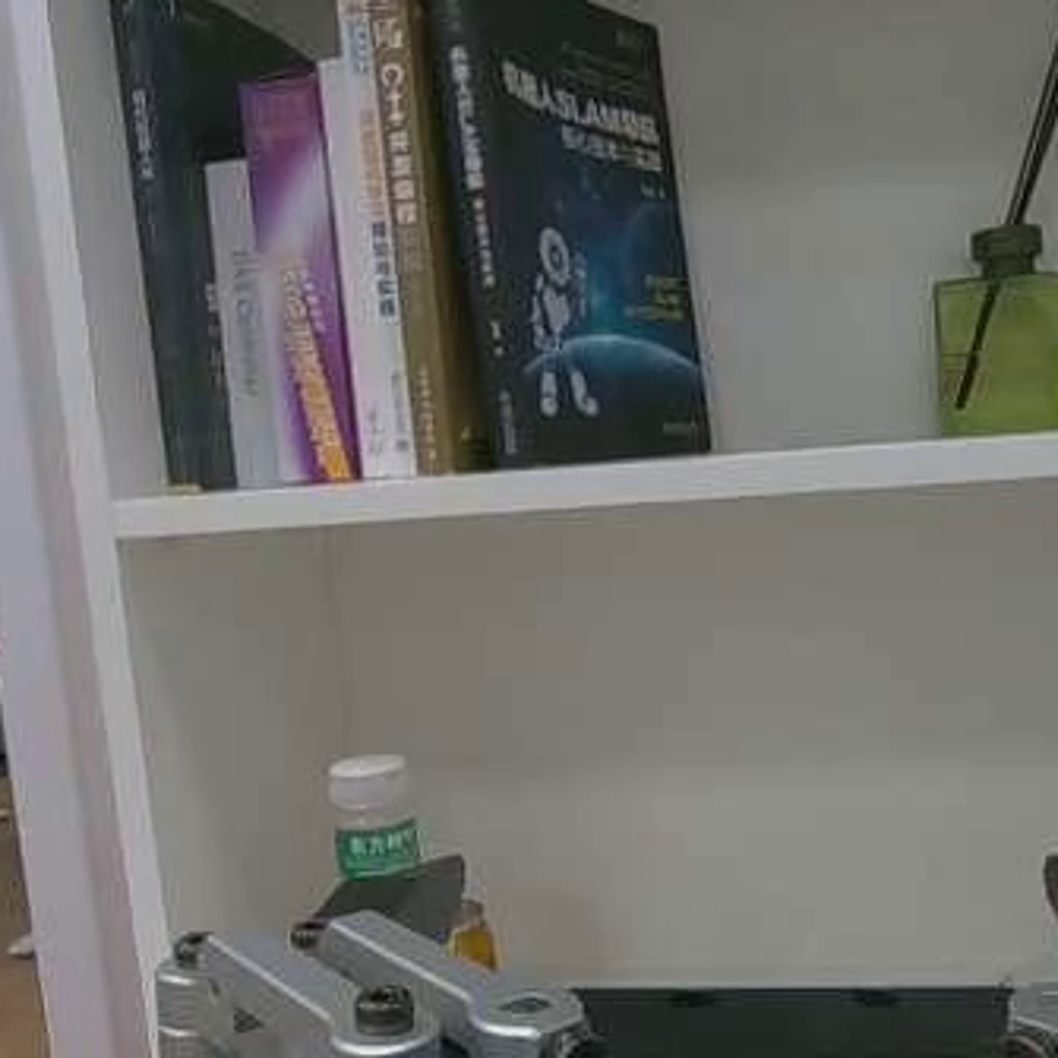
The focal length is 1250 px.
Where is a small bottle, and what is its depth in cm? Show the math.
Location: (367, 784)
Opposite edges: (335, 820), (411, 812)
Size in the image = √((411 - 335)² + (820 - 812)²) = 76 px
Physical size ≈ 3.7 cm
Depth = focal length · physical size / size in the image = 1250 · 3.7 / 76 = 60.9 cm
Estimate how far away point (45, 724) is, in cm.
86.7
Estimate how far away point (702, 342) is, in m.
0.77
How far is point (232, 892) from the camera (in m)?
0.67
